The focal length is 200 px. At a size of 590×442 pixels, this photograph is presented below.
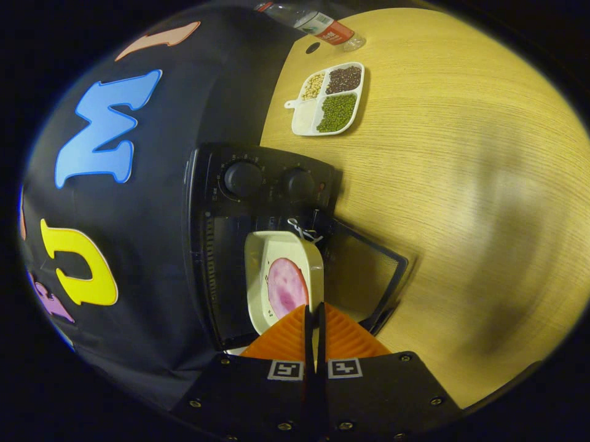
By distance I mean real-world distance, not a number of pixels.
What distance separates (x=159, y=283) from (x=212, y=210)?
0.490 meters

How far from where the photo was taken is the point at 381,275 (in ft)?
0.601

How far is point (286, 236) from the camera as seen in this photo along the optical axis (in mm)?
179

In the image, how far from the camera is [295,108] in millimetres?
315

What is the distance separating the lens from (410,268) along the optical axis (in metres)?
0.188

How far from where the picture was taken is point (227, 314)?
0.264 m

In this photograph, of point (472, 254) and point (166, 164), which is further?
point (166, 164)

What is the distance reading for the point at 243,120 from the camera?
44.8 cm

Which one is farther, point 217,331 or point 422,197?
point 217,331

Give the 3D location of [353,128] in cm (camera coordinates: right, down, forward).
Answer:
(7.8, -14.6, 23.7)

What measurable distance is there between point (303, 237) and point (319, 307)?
11.5 cm

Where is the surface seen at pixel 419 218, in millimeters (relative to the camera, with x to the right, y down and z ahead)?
(130, -3, 178)

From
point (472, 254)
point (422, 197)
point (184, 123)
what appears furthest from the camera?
point (184, 123)

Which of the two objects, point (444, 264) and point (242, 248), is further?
point (242, 248)

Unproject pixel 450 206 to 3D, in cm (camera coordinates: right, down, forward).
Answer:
(14.9, -1.7, 14.6)

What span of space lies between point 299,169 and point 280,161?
1.03 inches

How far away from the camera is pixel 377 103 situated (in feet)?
0.647

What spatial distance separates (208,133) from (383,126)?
0.411m

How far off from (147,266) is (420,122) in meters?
0.682

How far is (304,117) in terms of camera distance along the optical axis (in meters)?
0.300

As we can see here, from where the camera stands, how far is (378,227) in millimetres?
224

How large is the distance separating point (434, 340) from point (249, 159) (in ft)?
1.030

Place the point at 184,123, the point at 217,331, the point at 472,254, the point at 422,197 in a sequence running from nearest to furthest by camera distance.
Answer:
the point at 472,254
the point at 422,197
the point at 217,331
the point at 184,123
